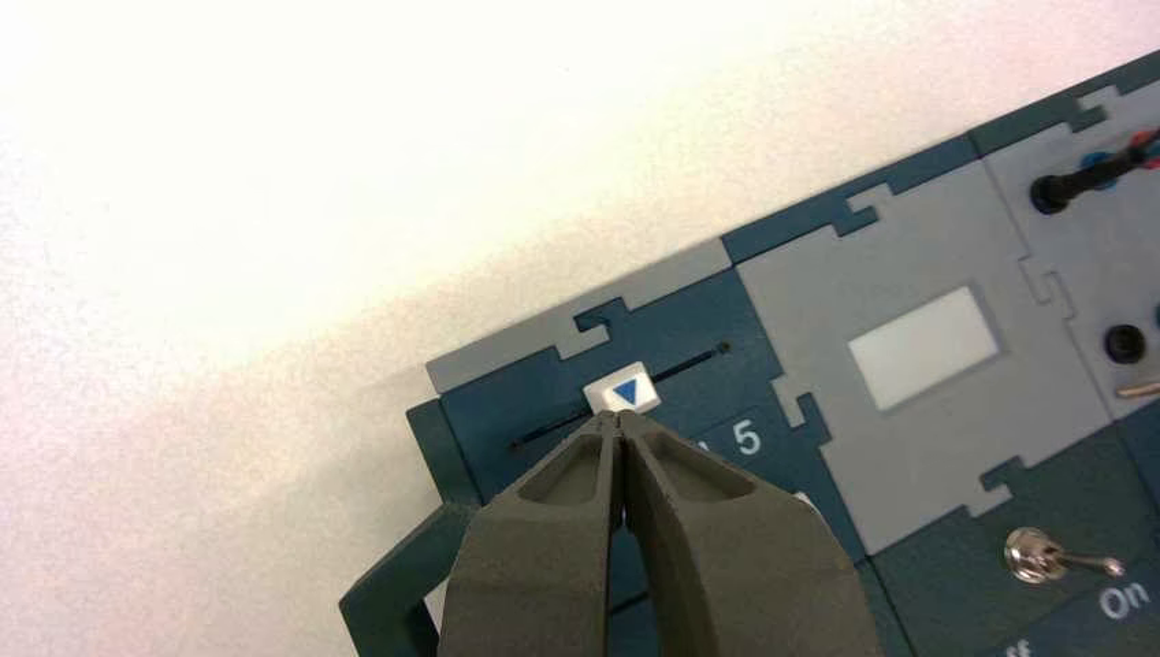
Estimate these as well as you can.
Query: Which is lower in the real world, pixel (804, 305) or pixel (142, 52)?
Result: Pixel (142, 52).
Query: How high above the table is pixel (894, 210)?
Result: Around 3.4 inches.
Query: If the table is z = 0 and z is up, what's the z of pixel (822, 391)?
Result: Around 3.4 inches.
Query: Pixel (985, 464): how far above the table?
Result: Around 3.4 inches.
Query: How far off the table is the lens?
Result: Around 10.3 inches.
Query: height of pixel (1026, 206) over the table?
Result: Around 3.4 inches.
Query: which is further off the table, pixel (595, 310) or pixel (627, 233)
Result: Pixel (595, 310).
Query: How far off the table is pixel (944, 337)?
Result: Around 3.3 inches.
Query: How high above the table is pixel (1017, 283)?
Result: Around 3.4 inches.
